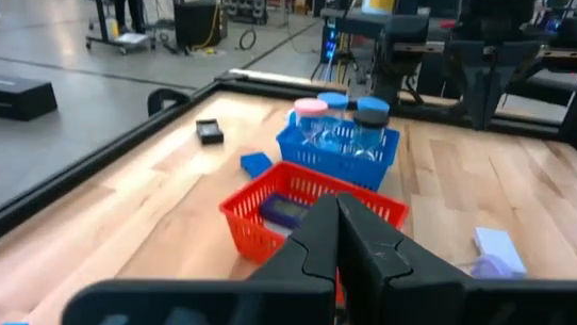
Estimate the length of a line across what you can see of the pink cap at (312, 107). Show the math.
Physical span ≈ 4.3 cm
Edge pixels: (294, 107), (327, 107)
Span in the image = 327 - 294 = 33 px
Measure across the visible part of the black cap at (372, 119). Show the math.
Physical span ≈ 4.2 cm
Edge pixels: (353, 119), (388, 119)
Span in the image = 388 - 353 = 35 px
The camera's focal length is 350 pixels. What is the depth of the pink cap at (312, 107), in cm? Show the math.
Depth = focal length × physical span / span in the image = 350 × 4.3 / 33 = 45.6 cm
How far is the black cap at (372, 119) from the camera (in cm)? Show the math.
Depth = focal length × physical span / span in the image = 350 × 4.2 / 35 = 42.0 cm
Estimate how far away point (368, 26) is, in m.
1.03
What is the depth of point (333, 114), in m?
0.46
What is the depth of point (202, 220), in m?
0.38
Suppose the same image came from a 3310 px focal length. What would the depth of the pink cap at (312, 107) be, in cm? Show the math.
Depth = focal length × physical span / span in the image = 3310 × 4.3 / 33 = 431.3 cm
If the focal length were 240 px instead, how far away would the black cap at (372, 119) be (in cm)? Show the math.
Depth = focal length × physical span / span in the image = 240 × 4.2 / 35 = 28.8 cm
